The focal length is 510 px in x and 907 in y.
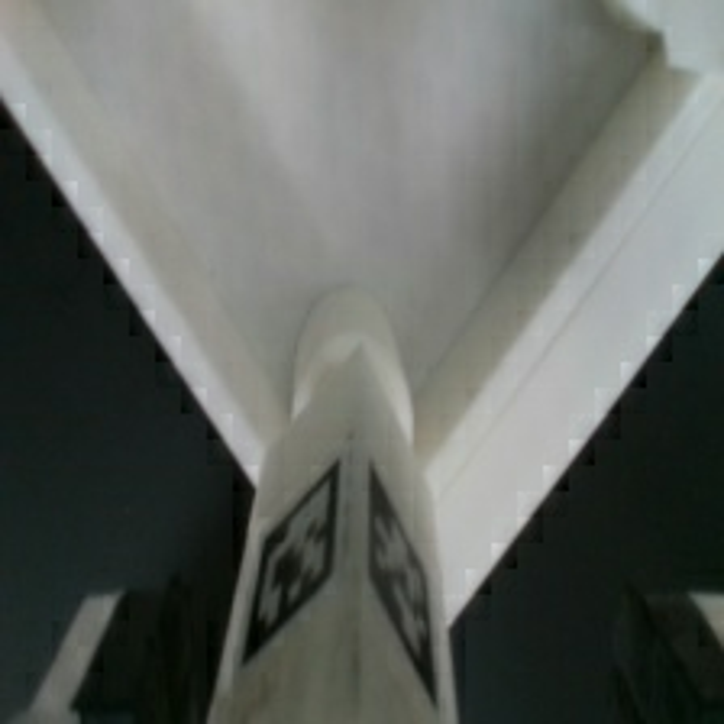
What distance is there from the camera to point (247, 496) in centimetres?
16.9

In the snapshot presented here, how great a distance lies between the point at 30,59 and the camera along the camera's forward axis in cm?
11.8

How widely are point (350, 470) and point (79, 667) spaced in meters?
0.04

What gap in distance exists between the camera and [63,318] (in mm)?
151

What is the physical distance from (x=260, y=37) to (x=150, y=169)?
0.04m

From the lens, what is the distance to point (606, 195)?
5.43 inches

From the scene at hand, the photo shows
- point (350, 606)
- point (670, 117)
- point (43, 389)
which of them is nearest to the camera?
point (350, 606)

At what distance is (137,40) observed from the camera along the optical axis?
138mm

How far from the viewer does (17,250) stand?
5.77 inches

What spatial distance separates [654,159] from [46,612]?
0.20m

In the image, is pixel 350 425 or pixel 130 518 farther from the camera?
pixel 130 518

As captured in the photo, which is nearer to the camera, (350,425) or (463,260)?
(350,425)

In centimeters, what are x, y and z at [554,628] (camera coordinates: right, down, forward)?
(7.0, 5.7, 19.2)

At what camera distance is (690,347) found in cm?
17.3

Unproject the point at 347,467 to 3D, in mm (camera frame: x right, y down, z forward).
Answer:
(-3, 10, 83)

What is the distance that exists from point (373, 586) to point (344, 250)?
0.290 ft

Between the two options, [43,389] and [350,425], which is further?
[43,389]

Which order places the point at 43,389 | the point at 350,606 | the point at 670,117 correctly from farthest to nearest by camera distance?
the point at 43,389 > the point at 670,117 > the point at 350,606

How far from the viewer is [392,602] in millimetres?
75

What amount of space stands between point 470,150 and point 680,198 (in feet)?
0.18

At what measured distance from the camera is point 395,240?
0.16m

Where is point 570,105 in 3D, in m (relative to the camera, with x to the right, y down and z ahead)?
(0.061, -0.042, 0.153)
